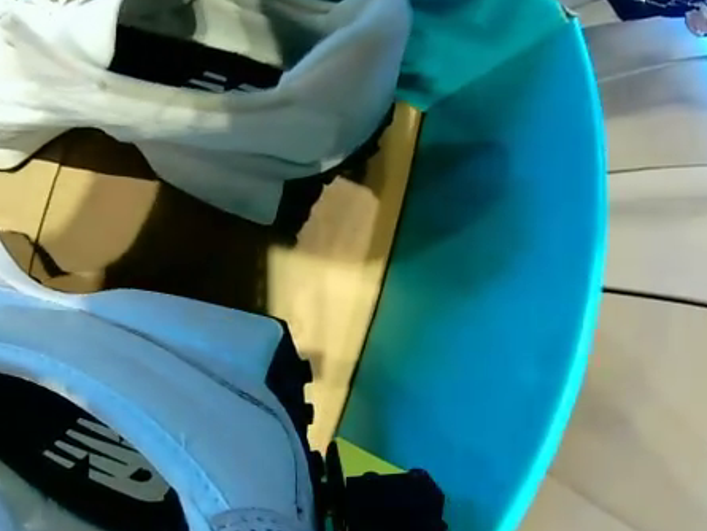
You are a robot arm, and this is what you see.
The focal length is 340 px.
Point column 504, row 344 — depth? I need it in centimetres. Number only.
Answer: 11.0
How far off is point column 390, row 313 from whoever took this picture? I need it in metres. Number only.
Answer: 0.188
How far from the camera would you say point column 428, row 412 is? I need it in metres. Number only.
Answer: 0.132
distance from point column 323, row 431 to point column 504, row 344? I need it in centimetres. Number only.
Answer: 13.2
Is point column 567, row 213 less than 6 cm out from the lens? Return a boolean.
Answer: false
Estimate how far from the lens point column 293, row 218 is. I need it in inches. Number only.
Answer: 7.3
